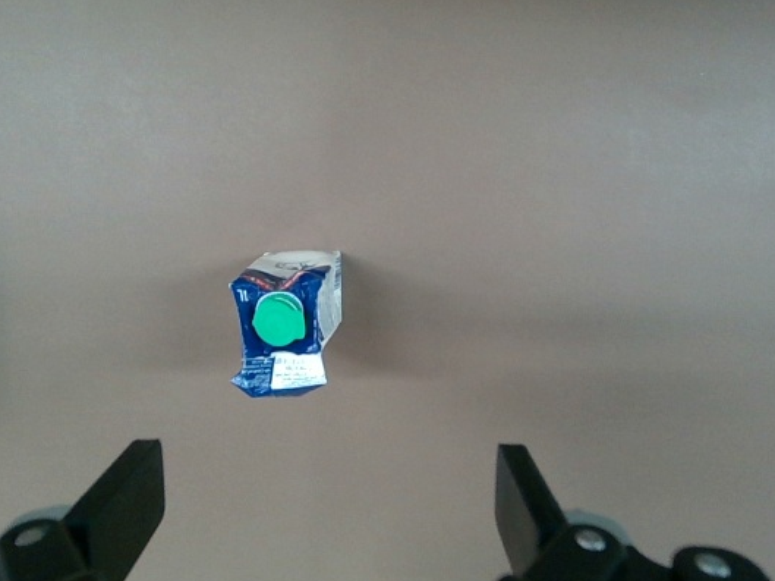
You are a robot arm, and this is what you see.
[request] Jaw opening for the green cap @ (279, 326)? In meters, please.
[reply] 0.034 m
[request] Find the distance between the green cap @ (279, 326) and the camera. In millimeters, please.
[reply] 364 mm
